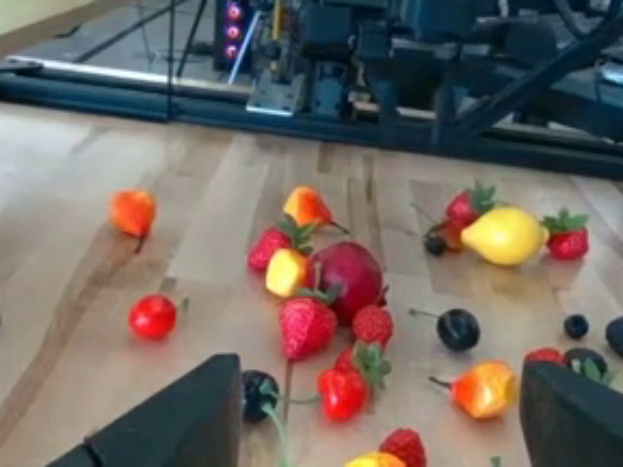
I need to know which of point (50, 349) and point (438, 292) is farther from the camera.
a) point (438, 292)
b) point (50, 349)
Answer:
a) point (438, 292)
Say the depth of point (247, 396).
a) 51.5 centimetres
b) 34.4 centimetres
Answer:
b) 34.4 centimetres
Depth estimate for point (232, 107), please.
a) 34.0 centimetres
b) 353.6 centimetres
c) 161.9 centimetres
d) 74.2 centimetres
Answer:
d) 74.2 centimetres
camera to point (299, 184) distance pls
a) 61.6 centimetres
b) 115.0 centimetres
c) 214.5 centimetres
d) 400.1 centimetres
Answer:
a) 61.6 centimetres
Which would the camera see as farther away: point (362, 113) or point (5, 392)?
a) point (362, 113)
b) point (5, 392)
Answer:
a) point (362, 113)
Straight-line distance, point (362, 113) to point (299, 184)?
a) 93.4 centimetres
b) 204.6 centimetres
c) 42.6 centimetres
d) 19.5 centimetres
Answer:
d) 19.5 centimetres
